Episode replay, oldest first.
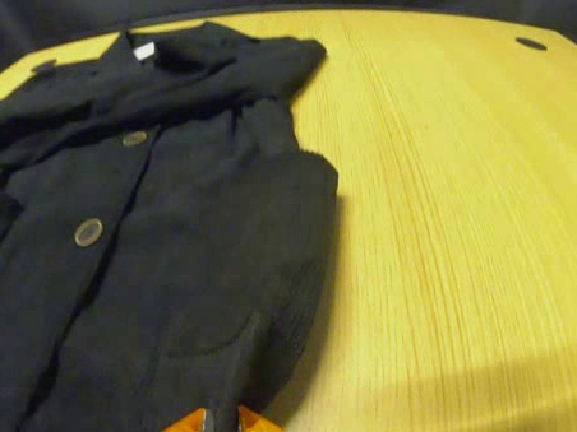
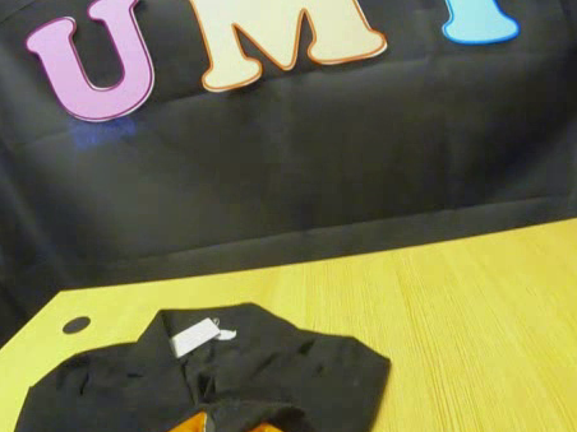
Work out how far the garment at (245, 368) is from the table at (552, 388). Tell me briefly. approx 0.321 meters
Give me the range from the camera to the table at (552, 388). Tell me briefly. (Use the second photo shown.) Roughly 0.316 meters.
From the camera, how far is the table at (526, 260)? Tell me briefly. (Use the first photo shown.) Depth: 0.242 meters.
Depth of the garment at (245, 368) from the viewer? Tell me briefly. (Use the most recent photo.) Somewhere near 0.412 meters.
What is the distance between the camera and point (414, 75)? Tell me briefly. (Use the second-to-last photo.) It's roughly 0.470 meters from the lens.
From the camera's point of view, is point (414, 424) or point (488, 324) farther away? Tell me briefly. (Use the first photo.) It's point (488, 324).
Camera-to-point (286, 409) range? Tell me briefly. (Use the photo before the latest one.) I'd say 0.176 meters.
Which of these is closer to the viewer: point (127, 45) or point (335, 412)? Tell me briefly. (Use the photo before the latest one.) Going with point (335, 412).
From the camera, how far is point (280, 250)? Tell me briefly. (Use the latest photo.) Estimated at 0.866 meters.
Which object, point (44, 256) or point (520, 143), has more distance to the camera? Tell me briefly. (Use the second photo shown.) Point (44, 256), by depth.
